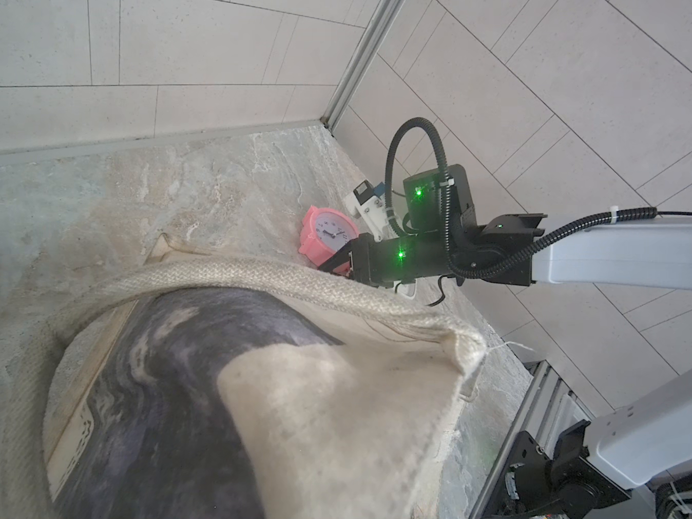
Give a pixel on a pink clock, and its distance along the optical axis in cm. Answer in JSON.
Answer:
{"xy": [329, 235], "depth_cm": 59.5}

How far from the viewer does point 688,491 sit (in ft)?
2.262

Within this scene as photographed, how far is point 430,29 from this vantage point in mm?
709

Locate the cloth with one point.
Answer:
(334, 411)

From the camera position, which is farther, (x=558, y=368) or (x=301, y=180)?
(x=558, y=368)

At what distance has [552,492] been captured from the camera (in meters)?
0.477

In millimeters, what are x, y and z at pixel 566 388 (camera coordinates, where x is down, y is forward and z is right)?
(250, 749, 447)

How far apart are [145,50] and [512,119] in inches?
24.20

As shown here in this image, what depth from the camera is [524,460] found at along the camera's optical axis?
56.0 centimetres

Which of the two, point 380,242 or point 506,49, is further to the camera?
point 506,49

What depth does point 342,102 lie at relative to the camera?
2.753 ft

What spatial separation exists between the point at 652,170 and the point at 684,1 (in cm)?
20.5

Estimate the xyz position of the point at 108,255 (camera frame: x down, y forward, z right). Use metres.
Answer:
(-0.004, 0.396, -0.296)

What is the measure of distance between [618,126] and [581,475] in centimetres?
48.9

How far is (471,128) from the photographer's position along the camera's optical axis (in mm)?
718

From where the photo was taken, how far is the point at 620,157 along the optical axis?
61.2 cm

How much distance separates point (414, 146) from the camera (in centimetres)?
78.6

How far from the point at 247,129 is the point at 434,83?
15.10 inches
